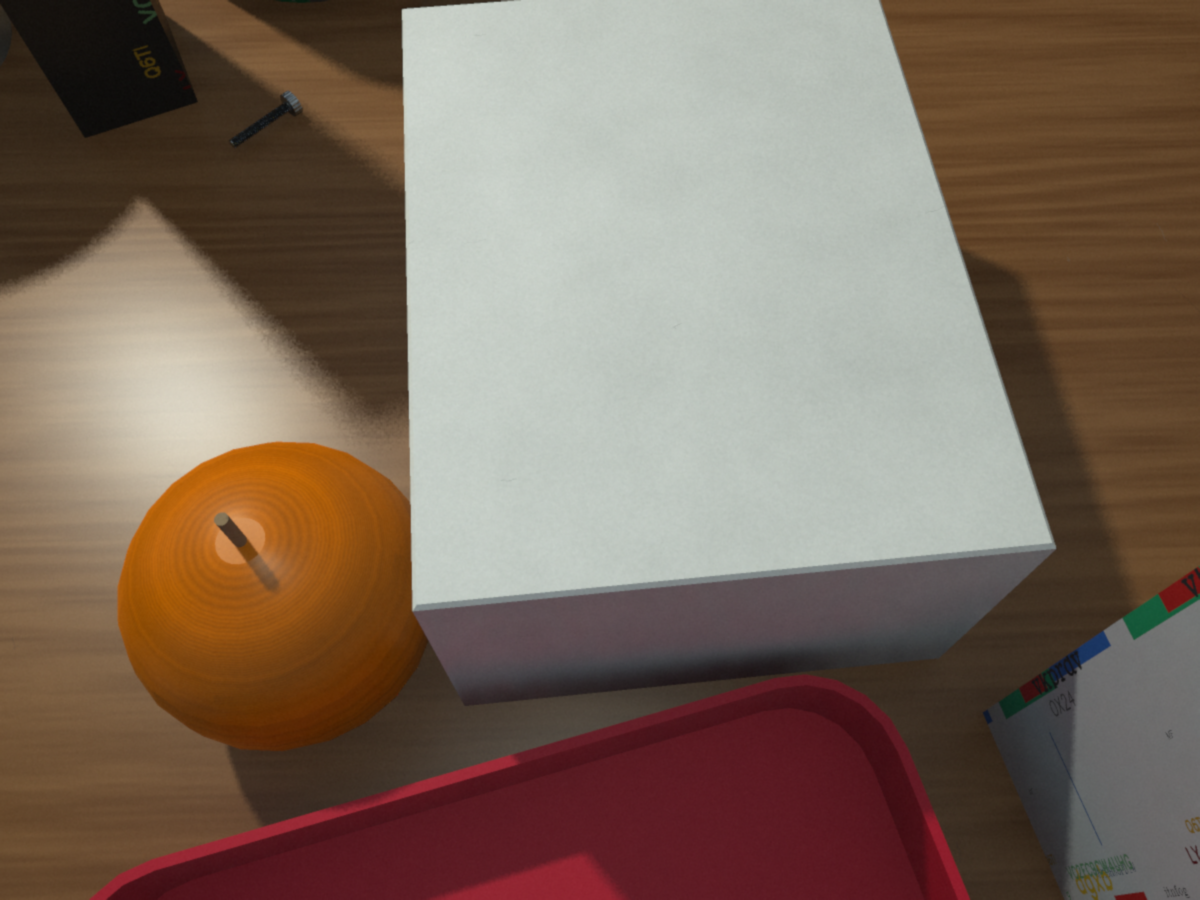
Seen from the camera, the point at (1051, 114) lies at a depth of 0.308 m.
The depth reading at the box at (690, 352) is 0.188 m.
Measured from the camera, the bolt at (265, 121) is 0.302 m away.
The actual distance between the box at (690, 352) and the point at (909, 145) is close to 0.069 m.
